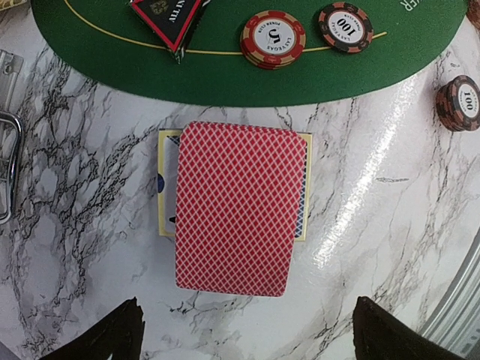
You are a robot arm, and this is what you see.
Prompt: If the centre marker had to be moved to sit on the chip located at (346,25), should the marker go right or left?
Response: right

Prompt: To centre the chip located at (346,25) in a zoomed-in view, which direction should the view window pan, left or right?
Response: right

